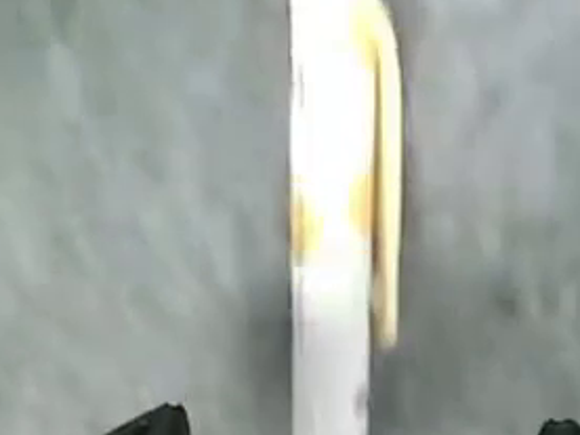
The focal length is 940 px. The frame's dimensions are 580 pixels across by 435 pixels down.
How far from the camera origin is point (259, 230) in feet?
0.434

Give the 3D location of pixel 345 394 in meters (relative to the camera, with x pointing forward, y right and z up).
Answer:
(0.131, 0.008, -0.025)

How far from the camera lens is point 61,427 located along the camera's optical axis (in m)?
0.138

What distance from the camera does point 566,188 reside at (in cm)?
13.4

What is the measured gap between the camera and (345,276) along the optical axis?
0.416 feet

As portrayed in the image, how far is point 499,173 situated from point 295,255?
0.031m

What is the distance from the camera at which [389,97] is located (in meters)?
0.126

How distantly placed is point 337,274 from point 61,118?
42 mm

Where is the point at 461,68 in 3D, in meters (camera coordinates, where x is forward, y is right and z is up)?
(0.129, 0.023, 0.020)

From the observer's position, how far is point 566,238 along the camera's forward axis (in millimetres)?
136

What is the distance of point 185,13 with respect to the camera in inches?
4.90

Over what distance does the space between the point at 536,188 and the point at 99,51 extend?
62mm

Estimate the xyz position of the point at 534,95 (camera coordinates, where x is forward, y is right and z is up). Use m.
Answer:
(0.130, 0.033, 0.016)

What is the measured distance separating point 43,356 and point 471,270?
2.48 inches

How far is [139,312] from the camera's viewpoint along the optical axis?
0.134 meters

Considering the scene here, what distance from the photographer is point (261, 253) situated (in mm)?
133

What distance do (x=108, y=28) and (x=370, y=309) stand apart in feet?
0.172

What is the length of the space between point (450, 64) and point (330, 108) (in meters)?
0.019
